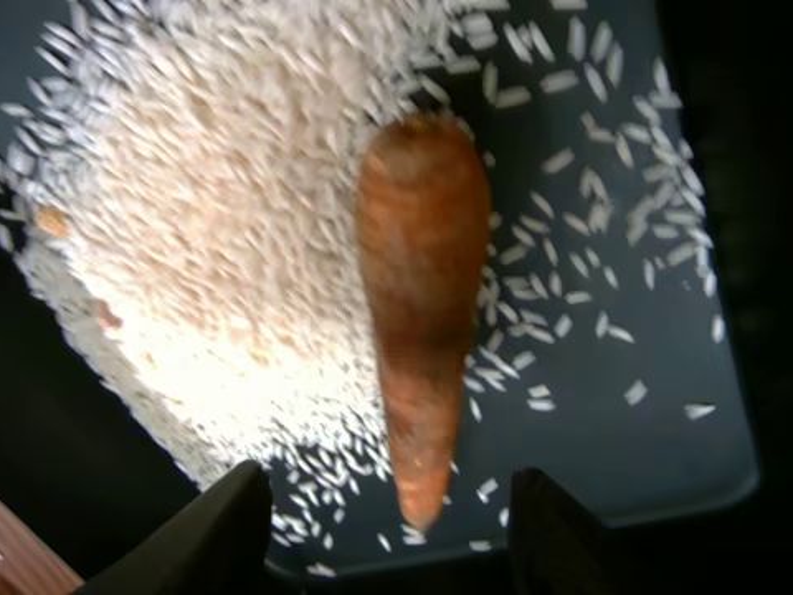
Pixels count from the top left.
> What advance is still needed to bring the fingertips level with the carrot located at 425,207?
0.021 m.
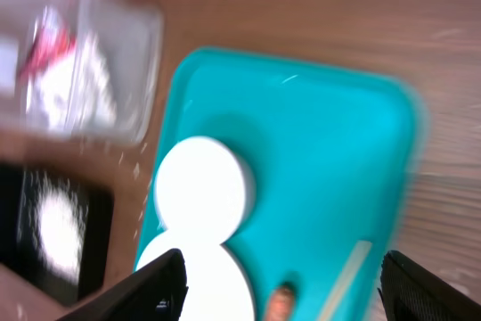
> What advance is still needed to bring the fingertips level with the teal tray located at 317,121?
0.228 m.
